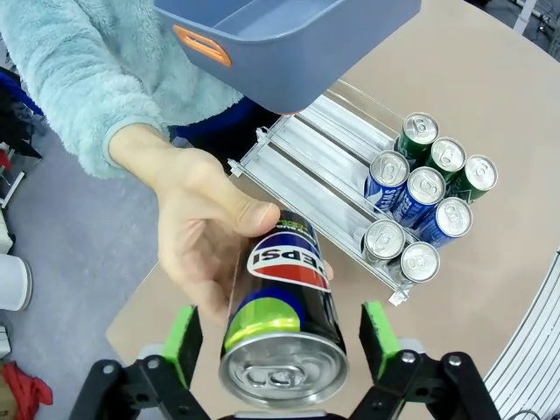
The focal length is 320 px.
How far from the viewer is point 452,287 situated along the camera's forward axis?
462 millimetres

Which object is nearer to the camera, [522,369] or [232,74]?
[232,74]

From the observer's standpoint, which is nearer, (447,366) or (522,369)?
(447,366)

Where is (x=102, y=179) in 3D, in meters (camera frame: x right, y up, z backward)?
(-1.139, 0.209, -1.781)

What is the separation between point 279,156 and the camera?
573mm

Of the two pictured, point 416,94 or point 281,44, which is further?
point 416,94

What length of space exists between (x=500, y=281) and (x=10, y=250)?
290.7cm

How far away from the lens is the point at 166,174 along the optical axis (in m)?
0.206

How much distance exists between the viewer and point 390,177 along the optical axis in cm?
38.9

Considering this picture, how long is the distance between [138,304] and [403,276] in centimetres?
48.2

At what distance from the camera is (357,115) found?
0.570 m

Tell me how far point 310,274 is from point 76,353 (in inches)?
79.89

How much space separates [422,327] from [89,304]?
1786 mm

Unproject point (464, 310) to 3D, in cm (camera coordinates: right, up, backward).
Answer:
(30.7, -16.4, -44.8)

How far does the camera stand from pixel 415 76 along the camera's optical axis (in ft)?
1.871

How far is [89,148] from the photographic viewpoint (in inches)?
9.62

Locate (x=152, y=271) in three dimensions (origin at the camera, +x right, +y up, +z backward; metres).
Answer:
(-0.248, -0.114, -0.567)

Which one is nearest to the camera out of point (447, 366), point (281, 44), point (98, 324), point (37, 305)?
point (447, 366)

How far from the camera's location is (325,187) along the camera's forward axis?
1.777 ft

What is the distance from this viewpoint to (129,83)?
273 millimetres

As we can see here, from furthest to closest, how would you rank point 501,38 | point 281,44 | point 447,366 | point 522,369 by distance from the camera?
point 501,38, point 522,369, point 281,44, point 447,366

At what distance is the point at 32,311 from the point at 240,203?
7.700ft

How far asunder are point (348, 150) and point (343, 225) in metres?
0.139
